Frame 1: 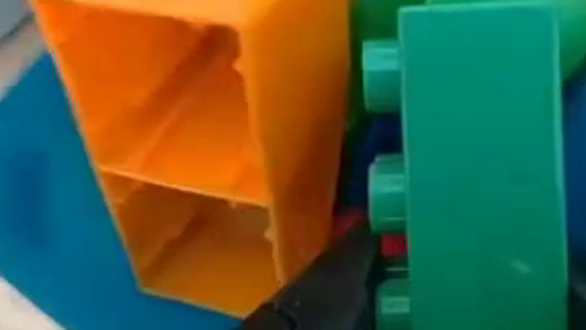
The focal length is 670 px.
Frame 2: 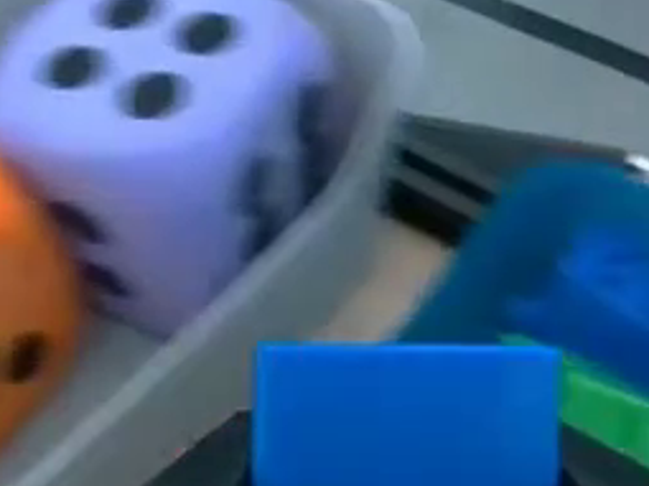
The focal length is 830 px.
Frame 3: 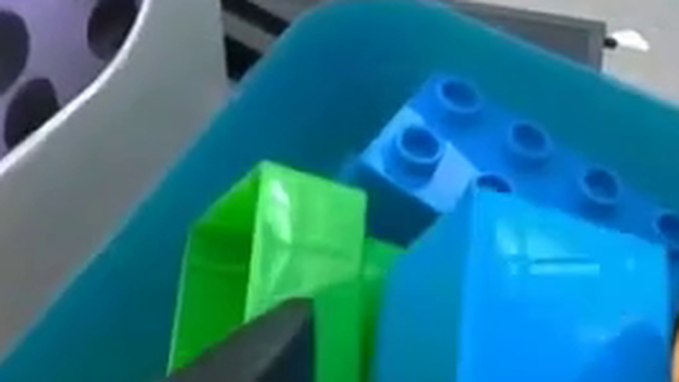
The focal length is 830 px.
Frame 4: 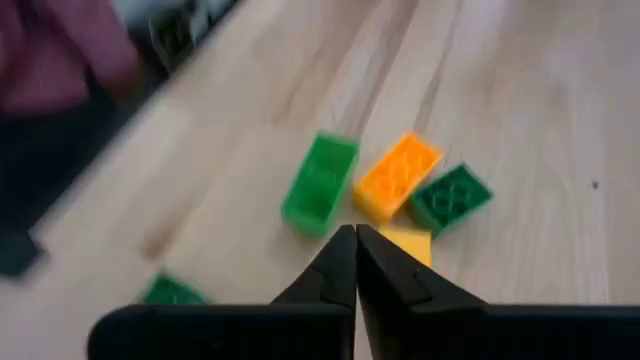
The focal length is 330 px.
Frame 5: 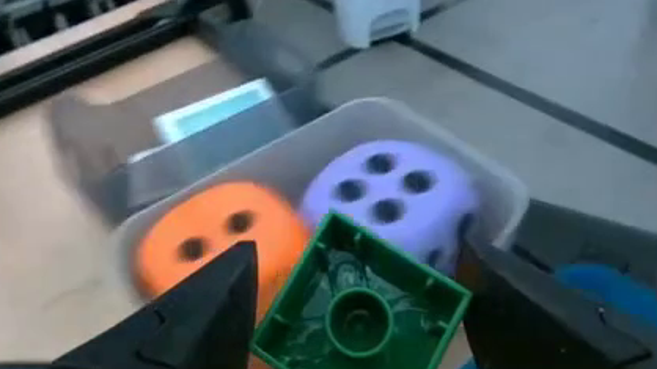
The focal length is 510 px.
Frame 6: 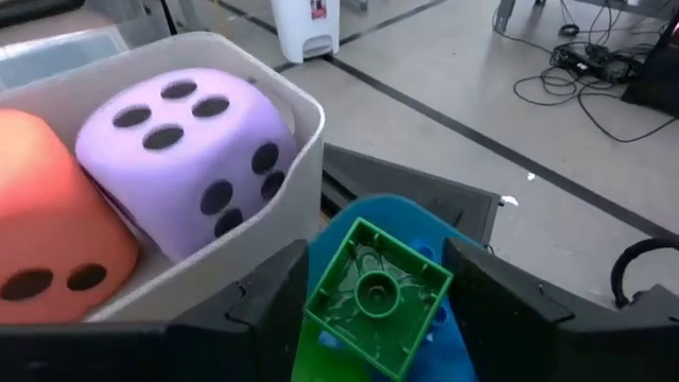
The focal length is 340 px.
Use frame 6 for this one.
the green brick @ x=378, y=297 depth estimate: 0.104 m.
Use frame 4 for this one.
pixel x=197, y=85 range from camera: 0.300 m.
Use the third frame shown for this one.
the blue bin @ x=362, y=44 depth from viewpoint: 0.163 m.
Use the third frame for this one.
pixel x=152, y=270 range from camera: 0.145 m.
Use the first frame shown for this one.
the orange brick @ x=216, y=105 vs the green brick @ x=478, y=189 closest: The green brick.
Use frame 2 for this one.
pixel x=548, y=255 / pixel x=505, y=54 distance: 1.483 m.
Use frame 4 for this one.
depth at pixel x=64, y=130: 0.271 m.
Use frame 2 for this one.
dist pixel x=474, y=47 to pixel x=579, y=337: 1.512 m.
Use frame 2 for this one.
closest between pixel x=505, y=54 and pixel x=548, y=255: Pixel x=548, y=255.
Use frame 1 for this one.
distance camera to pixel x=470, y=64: 0.080 m.
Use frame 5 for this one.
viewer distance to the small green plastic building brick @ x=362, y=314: 0.104 m.
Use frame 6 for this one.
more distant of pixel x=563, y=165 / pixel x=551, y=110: Pixel x=551, y=110.
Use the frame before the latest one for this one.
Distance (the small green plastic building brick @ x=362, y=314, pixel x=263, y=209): 0.174 m.
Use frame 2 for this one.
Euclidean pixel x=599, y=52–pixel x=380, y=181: 1.499 m.
